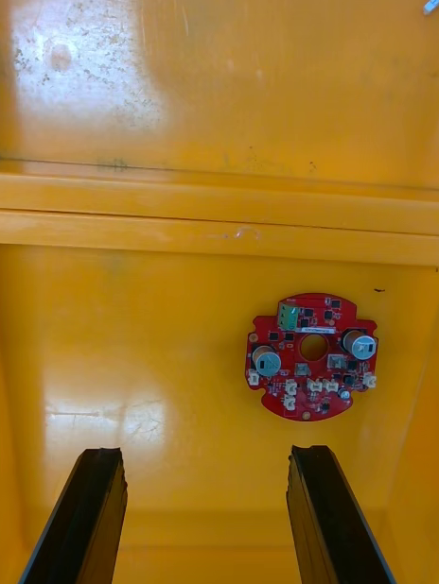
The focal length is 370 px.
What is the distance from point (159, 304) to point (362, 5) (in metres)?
0.207

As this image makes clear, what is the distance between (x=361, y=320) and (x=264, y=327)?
0.068m

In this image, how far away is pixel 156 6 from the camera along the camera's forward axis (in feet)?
0.626

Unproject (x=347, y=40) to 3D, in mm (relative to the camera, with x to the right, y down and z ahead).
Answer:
(71, -140, 203)

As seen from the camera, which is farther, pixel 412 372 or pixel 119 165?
pixel 412 372

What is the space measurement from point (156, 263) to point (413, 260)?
5.68 inches

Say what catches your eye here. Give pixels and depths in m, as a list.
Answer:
- circuit board (310,356): 0.261 m

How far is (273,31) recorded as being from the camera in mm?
199

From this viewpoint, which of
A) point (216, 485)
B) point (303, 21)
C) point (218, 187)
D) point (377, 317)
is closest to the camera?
point (218, 187)

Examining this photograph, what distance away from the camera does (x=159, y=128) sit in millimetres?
210

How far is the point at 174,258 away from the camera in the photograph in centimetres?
23.5

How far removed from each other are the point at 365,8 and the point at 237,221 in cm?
14.5

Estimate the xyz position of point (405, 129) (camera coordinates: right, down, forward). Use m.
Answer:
(0.111, -0.097, 0.221)

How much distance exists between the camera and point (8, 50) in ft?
0.629

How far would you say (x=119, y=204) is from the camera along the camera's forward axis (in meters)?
0.161

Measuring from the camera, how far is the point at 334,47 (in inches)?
8.02

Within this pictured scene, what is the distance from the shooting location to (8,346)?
24.6 cm

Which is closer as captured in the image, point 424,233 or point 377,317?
point 424,233
